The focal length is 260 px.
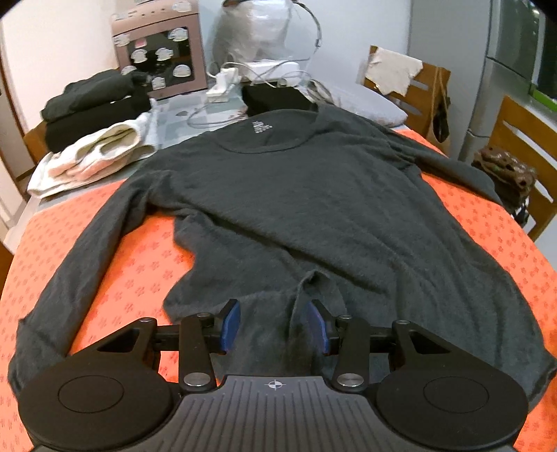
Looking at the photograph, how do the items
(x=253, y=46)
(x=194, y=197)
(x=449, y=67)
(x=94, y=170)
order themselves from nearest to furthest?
(x=194, y=197) < (x=94, y=170) < (x=253, y=46) < (x=449, y=67)

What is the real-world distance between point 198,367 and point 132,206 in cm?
28.0

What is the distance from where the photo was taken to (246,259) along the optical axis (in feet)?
0.828

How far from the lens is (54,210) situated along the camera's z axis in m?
0.341

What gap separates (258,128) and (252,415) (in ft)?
1.353

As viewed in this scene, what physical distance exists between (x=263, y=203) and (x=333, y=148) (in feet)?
0.523

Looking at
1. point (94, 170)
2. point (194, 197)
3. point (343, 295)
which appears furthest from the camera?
point (94, 170)

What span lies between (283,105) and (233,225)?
305mm

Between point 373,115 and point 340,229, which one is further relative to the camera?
point 373,115

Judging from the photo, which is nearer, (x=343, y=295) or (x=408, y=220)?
(x=343, y=295)

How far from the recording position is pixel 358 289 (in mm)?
227

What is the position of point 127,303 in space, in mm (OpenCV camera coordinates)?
(-149, 62, 228)

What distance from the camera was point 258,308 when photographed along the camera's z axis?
21.8 cm

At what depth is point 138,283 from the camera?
0.244m

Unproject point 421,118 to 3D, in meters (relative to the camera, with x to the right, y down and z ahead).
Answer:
(0.577, -0.488, 0.825)

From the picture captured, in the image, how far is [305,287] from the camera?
0.726ft

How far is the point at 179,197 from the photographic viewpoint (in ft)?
0.969

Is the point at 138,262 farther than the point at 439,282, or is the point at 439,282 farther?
the point at 138,262

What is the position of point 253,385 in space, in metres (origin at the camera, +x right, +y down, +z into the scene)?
(-0.005, 0.037, 0.059)

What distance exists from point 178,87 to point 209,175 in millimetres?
569

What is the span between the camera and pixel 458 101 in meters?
0.843

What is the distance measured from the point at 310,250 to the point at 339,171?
0.507ft

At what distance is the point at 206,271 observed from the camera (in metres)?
0.238
